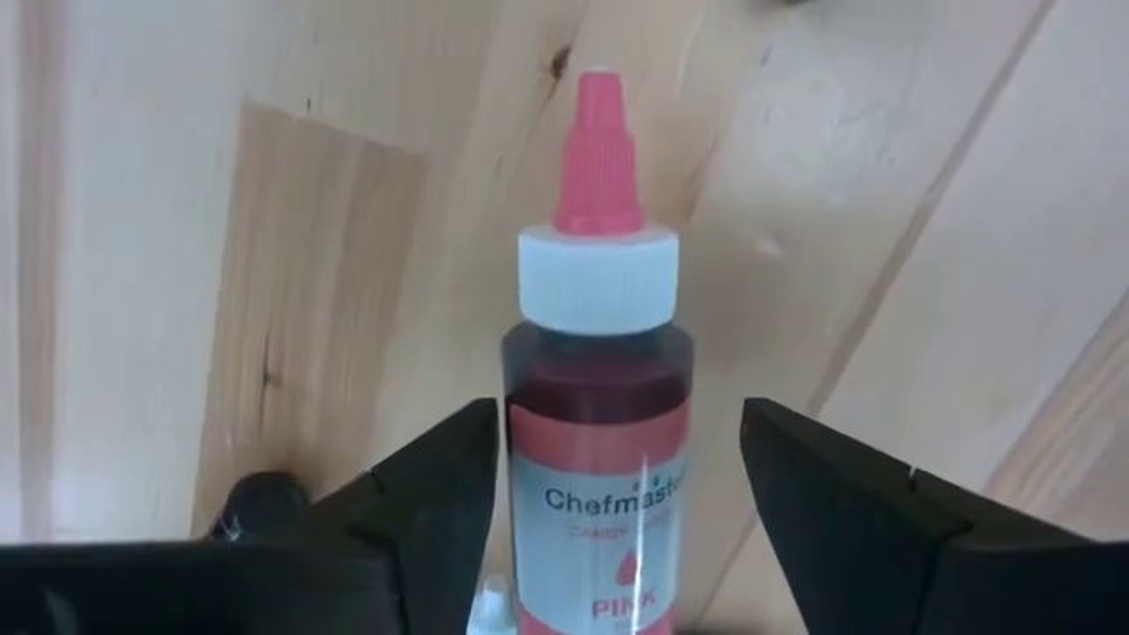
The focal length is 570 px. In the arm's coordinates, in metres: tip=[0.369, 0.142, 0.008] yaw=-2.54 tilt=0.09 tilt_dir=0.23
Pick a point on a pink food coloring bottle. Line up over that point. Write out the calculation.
Pink food coloring bottle: at (597, 404)
Going straight down, the gripper lands at: (621, 417)
Error right in the image ≈ -0.005 m
Error up in the image ≈ 0.012 m
Image right, in the arm's axes = (cos(yaw), sin(yaw)) = (cos(-2.54), sin(-2.54)) = (-0.824, -0.566)
Image up, in the arm's axes = (-sin(yaw), cos(yaw)) = (0.566, -0.824)
Move = error right × image right + error up × image up = -0.005 × (-0.824, -0.566) + 0.012 × (0.566, -0.824) = (0.011, -0.007) m
New position = tip + move = (0.369, 0.142) + (0.011, -0.007) = (0.380, 0.135) m
Length of the move = √(0.011² + (-0.007)²) = 0.013 m
Already lined up (within 0.02 m)? 0.013 < 0.02, so yes
